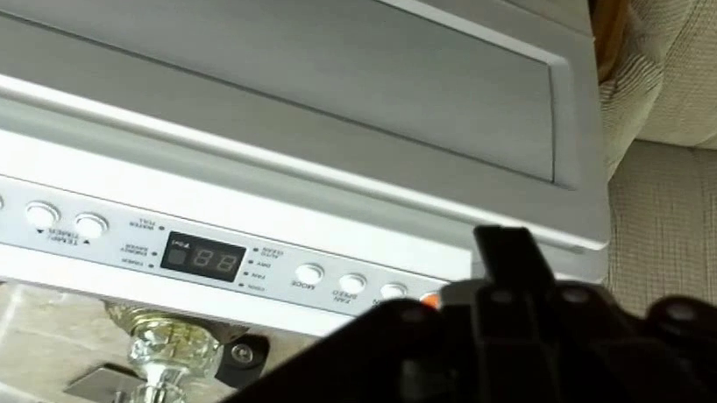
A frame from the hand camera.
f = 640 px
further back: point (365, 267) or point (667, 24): point (667, 24)
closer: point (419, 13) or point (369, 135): point (369, 135)
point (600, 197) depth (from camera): 38.2 centimetres
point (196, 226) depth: 33.5 centimetres
